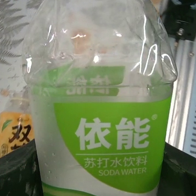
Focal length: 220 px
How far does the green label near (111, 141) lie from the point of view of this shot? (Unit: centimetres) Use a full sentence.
From where the picture was taken, the green label near (111, 141) is about 7.3 cm away.
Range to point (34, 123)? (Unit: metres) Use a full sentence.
In camera coordinates, point (34, 123) has a depth of 0.080 m.
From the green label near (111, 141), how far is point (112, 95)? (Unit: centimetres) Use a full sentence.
In the real scene, the green label near (111, 141) and point (112, 95) are separated by 1.6 cm, point to point.
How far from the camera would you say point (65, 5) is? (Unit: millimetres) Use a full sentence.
Seen from the camera, point (65, 5) lies at a depth of 79 mm.
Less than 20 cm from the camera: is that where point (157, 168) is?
yep
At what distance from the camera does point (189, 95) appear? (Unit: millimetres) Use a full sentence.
The depth of point (189, 95) is 421 mm.
